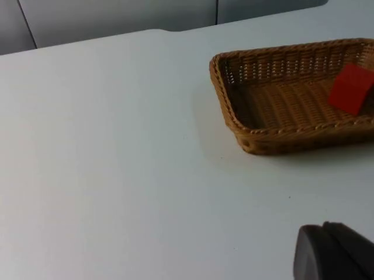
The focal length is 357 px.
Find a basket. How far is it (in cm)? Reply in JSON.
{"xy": [280, 99], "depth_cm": 59.0}
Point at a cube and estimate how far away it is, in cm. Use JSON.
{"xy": [351, 88], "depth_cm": 54.0}
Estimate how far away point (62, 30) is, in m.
0.781
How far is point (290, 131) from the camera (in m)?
0.474
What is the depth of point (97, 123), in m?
0.577
